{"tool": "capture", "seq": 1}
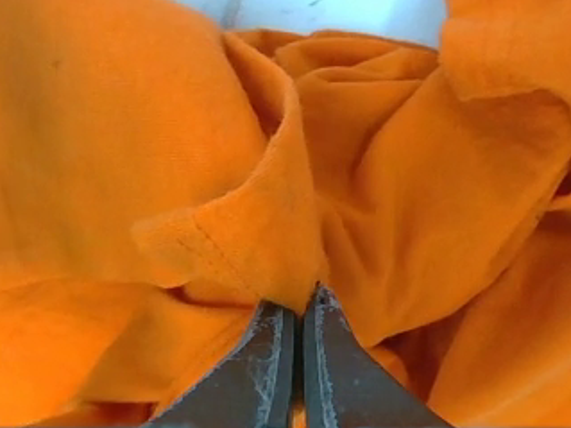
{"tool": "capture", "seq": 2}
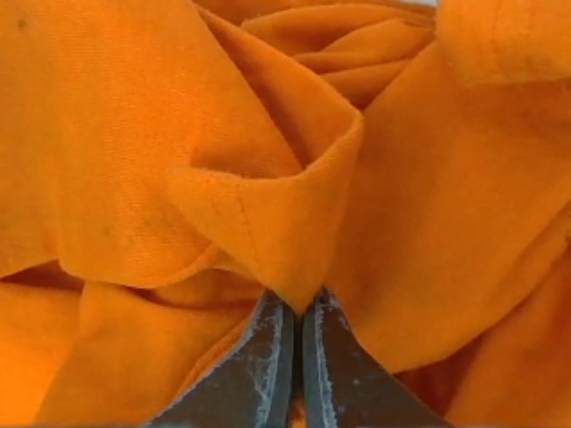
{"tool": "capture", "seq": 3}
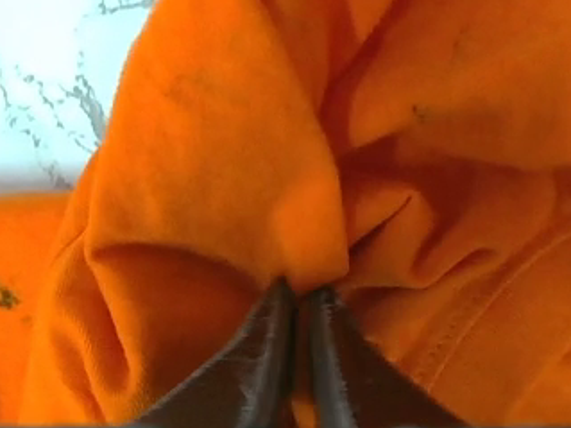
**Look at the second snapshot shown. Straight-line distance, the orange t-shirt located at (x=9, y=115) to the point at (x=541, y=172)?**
Roughly 0.125 m.

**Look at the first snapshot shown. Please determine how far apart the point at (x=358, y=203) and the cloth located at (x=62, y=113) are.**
roughly 0.082 m

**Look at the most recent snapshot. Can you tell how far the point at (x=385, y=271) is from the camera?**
0.137 m, roughly.

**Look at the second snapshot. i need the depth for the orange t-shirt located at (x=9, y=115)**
0.169 m, roughly.

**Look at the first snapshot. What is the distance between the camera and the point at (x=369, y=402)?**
I'd estimate 0.086 m.

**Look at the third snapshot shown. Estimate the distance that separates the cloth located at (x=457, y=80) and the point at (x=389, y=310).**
Approximately 0.048 m.

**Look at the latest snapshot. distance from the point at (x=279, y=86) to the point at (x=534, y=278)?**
I'd say 0.062 m.

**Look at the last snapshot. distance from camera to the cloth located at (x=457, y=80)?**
That's 0.128 m.

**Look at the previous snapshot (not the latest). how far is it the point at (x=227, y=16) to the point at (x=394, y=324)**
0.091 m or so.

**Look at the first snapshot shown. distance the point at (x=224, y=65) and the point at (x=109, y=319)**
roughly 0.110 m

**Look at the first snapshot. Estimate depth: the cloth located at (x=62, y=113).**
Its depth is about 0.187 m.

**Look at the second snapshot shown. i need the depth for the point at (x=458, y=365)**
About 0.173 m.

